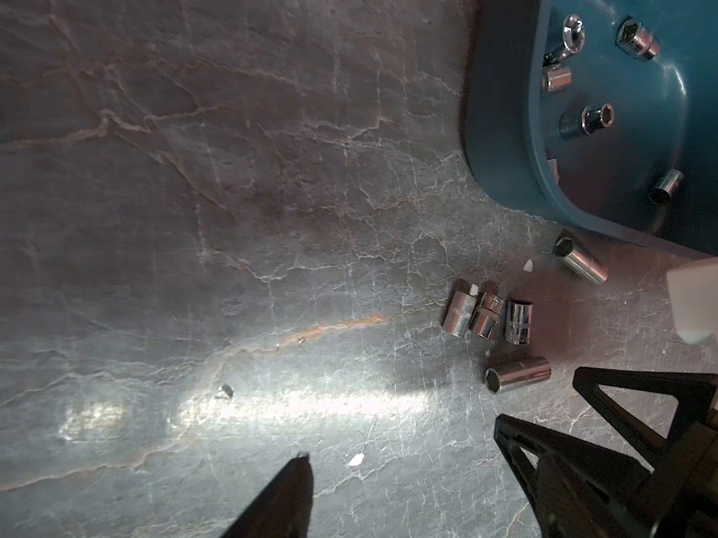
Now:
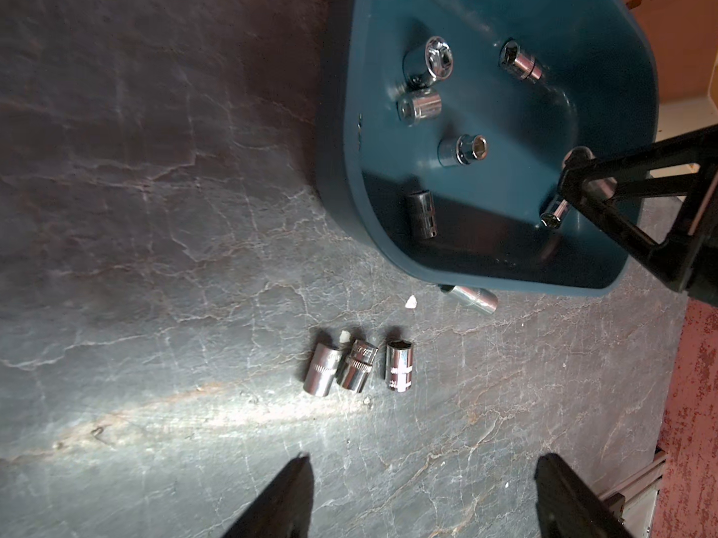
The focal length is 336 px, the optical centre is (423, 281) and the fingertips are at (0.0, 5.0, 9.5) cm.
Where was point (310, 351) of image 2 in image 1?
[447, 298]
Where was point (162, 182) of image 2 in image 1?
[356, 141]
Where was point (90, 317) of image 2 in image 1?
[305, 246]
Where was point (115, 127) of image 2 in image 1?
[331, 95]
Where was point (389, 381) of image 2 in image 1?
[508, 336]
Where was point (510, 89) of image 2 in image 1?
[625, 67]
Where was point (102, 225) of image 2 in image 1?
[317, 173]
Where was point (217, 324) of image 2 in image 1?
[384, 264]
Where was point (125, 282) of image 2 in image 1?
[328, 220]
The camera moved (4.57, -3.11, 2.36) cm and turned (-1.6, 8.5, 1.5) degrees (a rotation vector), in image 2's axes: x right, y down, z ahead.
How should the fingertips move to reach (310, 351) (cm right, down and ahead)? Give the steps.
In image 1: (447, 298)
Lens distortion: small
Corrected for the turn = (447, 298) rotated by (1.6, -8.5, -1.5) degrees = (397, 289)
Shift in x = 397 - 310 = 87 px
Pixels from centre = 397 - 423 = -26 px
Depth = (focal length · move right - pixels from centre · move ahead) / shift = (336 · 4.57 - (-26) · 2.36) / 87 = (1535.52 - (-61.36)) / 87 = 1596.88 / 87 = 18.4 cm
Right of the camera ≈ -6.2 cm
Down from the camera ≈ 3.6 cm
From the fingertips = (right, down, depth) - fingertips = (-6.2, 3.6, 18.4) - (0.0, 5.0, 9.5) = (-6.2, -1.4, 8.9) cm
Would the fingertips close on that exact spot? no
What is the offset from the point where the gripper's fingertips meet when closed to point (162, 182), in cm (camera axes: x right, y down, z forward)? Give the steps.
In image 1: (356, 141)
Lens distortion: small
Corrected for the turn = (356, 141) rotated by (1.6, -8.5, -1.5) degrees = (297, 126)
Shift in x = 297 - 162 = 135 px
Pixels from centre = 297 - 423 = -126 px
Depth = (focal length · move right - pixels from centre · move ahead) / shift = (336 · 4.57 - (-126) · 2.36) / 135 = (1535.52 - (-297.36)) / 135 = 1832.88 / 135 = 13.6 cm
Right of the camera ≈ -10.6 cm
Down from the camera ≈ -3.8 cm
From the fingertips = (right, down, depth) - fingertips = (-10.6, -3.8, 13.6) - (0.0, 5.0, 9.5) = (-10.6, -8.8, 4.1) cm
Would the fingertips close on that exact spot? no
